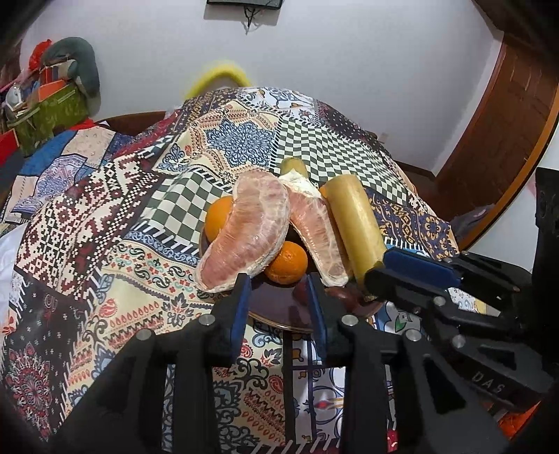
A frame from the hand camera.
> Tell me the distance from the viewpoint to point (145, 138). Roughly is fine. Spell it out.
thirty-seven centimetres
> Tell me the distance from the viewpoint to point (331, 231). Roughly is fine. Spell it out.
eighteen centimetres
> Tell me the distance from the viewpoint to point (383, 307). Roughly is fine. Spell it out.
eighteen centimetres
